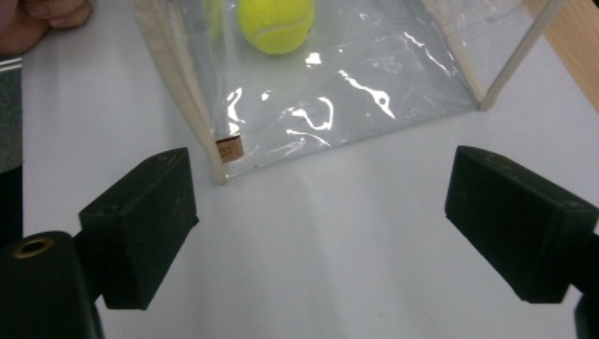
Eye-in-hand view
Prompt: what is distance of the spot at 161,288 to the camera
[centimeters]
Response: Maybe 22.8 centimeters.

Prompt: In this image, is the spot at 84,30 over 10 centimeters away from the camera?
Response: Yes

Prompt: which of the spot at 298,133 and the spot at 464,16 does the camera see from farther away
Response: The spot at 464,16, by depth.

